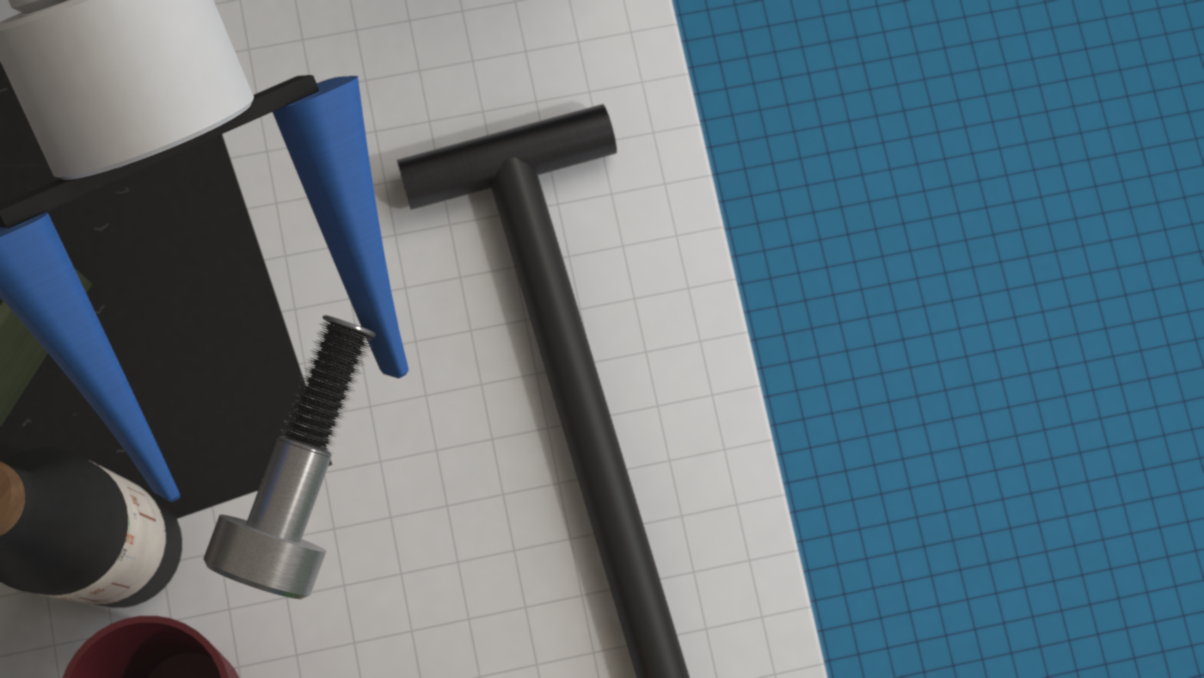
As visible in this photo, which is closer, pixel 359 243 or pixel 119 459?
pixel 359 243

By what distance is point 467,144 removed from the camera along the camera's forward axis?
861 mm

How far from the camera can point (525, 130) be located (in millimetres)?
862

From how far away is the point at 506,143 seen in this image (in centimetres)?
85.8

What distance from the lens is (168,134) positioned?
1.661ft

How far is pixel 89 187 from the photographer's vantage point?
0.52 meters

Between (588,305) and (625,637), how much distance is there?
0.558ft

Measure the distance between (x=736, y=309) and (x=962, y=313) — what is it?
94.3 centimetres

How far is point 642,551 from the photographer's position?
82.3 centimetres

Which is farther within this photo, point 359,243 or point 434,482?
point 434,482

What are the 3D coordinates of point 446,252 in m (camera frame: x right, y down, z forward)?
(-0.080, -0.045, 0.873)

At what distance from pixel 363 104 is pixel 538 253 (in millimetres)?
129

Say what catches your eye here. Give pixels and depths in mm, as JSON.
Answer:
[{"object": "bolt", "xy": [292, 479], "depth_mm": 565}]

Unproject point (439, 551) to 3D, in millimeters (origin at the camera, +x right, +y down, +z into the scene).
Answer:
(-81, 106, 842)

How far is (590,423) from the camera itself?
2.731ft

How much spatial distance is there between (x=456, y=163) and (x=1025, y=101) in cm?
110.8

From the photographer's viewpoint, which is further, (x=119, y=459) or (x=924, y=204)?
(x=924, y=204)

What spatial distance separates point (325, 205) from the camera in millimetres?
565
